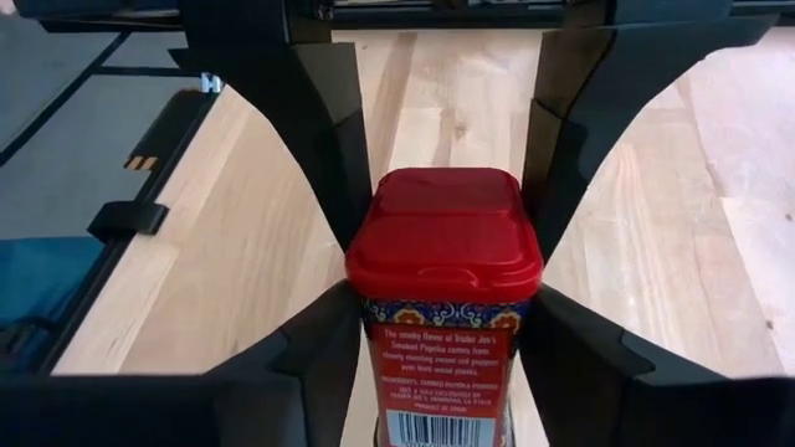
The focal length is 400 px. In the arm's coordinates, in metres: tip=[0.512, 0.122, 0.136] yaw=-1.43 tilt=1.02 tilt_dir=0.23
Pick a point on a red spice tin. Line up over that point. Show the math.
Red spice tin: pixel (445, 265)
Spot straight below the gripper: (438, 294)
Gap right in the image ≈ 0.003 m
Gap up in the image ≈ -0.003 m
Image right, in the arm's axes = (cos(yaw), sin(yaw)) = (cos(-1.43), sin(-1.43)) = (0.140, -0.990)
Image up, in the arm's axes = (-sin(yaw), cos(yaw)) = (0.990, 0.140)
Move = gap right × image right + gap up × image up = 0.003 × (0.140, -0.990) + (-0.003) × (0.990, 0.140) = (-0.003, -0.003) m
New position = tip + move = (0.512, 0.122) + (-0.003, -0.003) = (0.509, 0.119) m
Distance to move = √((-0.003)² + (-0.003)²) = 0.004 m
Lined up before the move (within 0.02 m)? 0.004 < 0.02, so yes
